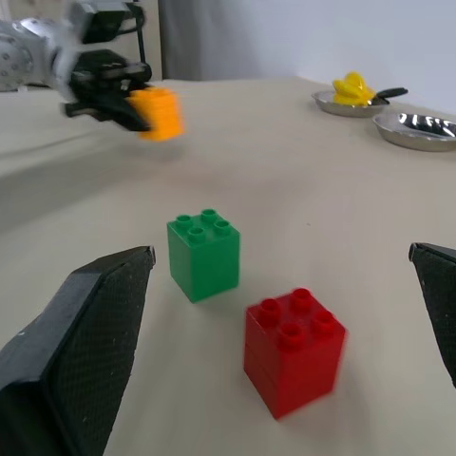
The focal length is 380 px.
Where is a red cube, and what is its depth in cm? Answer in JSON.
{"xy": [294, 339], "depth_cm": 14.4}
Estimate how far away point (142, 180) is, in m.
0.363
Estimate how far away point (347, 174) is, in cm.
41.5
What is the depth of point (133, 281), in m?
0.085
